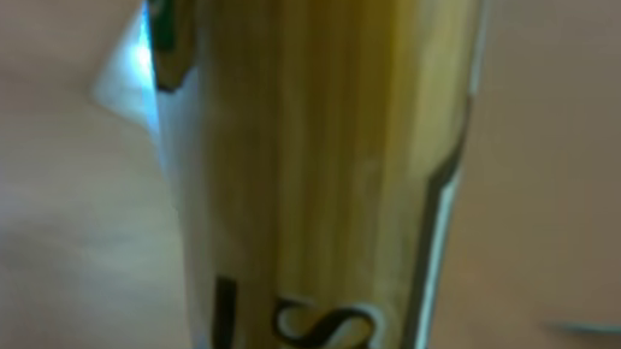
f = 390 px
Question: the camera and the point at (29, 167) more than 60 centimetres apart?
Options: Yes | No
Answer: No

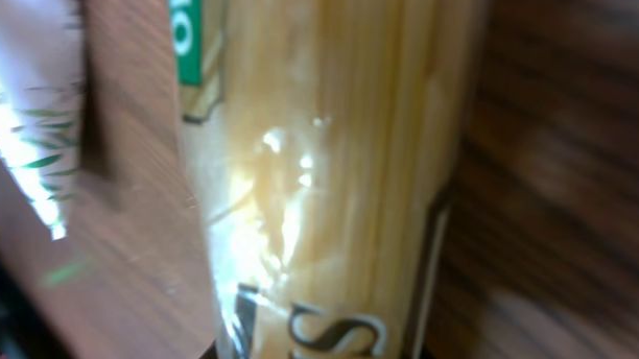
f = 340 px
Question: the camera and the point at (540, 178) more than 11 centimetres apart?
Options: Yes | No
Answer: No

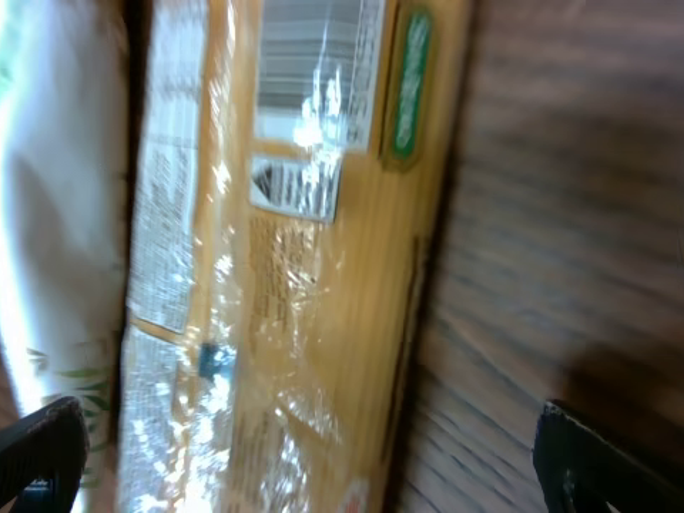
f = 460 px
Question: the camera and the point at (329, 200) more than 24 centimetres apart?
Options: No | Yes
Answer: No

